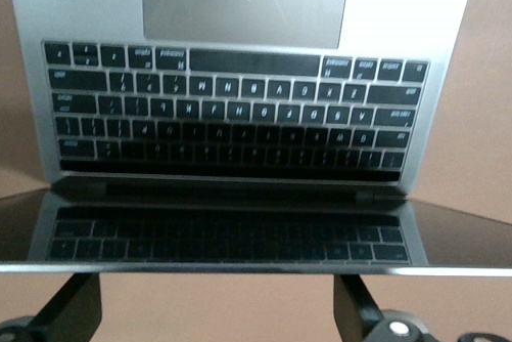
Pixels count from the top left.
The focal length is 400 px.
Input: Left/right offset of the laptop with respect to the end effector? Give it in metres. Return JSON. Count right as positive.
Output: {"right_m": 0.005}
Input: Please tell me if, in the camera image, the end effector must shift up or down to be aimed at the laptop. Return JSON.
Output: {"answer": "up"}
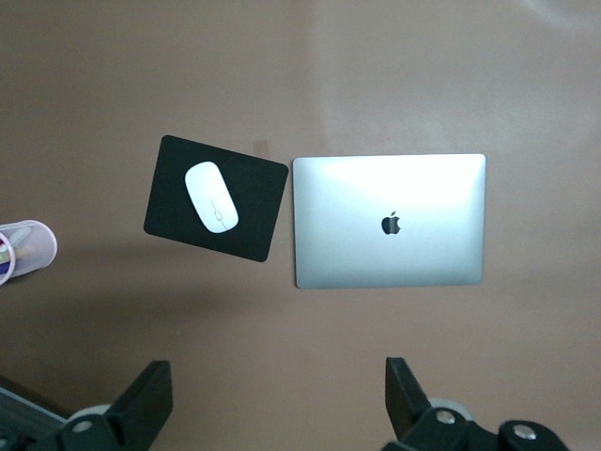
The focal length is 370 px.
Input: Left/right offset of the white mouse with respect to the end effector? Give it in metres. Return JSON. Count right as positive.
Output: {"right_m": -0.137}
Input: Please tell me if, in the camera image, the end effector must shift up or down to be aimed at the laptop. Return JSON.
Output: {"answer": "up"}
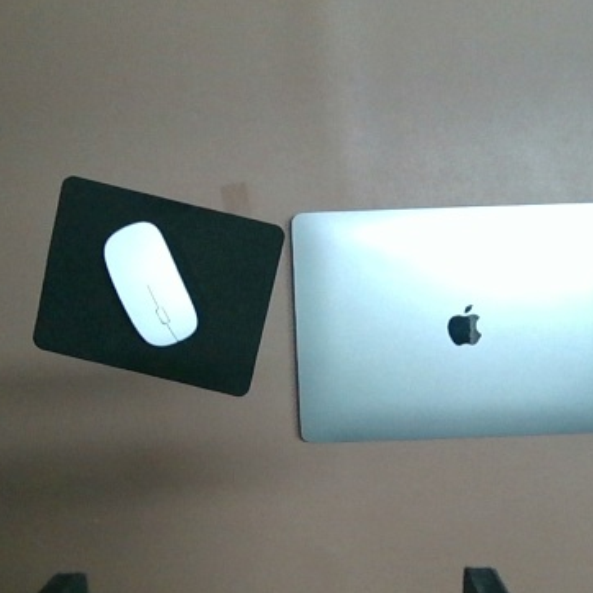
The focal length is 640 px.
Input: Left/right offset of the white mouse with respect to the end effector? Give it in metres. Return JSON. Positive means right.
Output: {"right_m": -0.147}
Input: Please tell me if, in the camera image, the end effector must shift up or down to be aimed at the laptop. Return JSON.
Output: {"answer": "up"}
